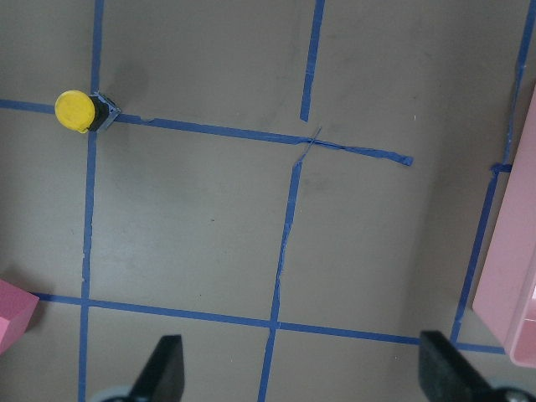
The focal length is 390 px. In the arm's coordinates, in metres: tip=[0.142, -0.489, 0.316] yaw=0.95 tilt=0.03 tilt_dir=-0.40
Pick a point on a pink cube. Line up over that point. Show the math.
Pink cube: pixel (18, 303)
Spot straight below the gripper: (279, 214)
Gap right in the image: about -0.319 m
Gap up in the image: about -0.098 m
Image right, in the arm's axes = (cos(yaw), sin(yaw)) = (cos(0.95), sin(0.95)) = (0.582, 0.813)
Image up, in the arm's axes = (-sin(yaw), cos(yaw)) = (-0.813, 0.582)
Move = gap right * image right + gap up * image up = -0.319 * (0.582, 0.813) + (-0.098) * (-0.813, 0.582) = (-0.106, -0.316) m
Target = tip + move = (0.142, -0.489) + (-0.106, -0.316) = (0.036, -0.805) m
Length of the move = sqrt((-0.106)^2 + (-0.316)^2) = 0.333 m
Lined up already (within 0.02 m)? 0.333 >= 0.02, so no
